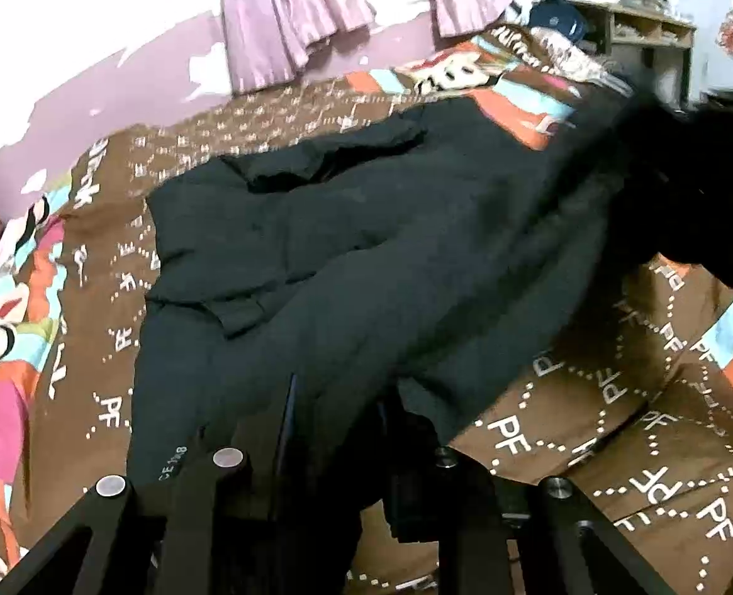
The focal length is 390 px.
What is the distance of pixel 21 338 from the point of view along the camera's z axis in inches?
16.84

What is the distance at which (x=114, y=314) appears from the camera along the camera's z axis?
37.7 cm

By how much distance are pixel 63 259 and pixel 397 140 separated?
0.65 meters

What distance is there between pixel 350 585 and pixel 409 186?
33.7 centimetres

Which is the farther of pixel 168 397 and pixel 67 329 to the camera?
pixel 67 329

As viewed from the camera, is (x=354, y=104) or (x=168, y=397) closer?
(x=168, y=397)

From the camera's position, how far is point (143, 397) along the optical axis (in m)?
0.25

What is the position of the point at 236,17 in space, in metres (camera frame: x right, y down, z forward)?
(-0.356, -0.814, 0.856)

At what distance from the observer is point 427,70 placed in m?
1.03

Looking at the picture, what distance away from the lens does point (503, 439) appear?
263 millimetres

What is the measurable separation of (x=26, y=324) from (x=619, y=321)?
0.81 metres

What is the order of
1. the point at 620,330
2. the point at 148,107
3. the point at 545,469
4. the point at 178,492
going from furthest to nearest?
1. the point at 148,107
2. the point at 620,330
3. the point at 545,469
4. the point at 178,492

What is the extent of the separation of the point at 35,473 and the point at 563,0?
195.7cm

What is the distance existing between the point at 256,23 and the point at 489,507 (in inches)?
47.93

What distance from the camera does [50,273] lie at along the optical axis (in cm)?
55.3

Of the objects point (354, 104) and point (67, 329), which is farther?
point (354, 104)

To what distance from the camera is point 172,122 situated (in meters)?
1.01

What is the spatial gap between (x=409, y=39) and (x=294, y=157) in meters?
1.02

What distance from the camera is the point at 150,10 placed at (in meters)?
0.76

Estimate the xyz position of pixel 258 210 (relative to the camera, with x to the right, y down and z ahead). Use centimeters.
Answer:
(-12.5, -10.2, 42.9)

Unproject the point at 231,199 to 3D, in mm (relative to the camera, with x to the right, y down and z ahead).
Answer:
(-167, -122, 449)

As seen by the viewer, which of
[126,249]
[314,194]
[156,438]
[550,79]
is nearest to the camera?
[156,438]

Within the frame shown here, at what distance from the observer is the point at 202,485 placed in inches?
2.57
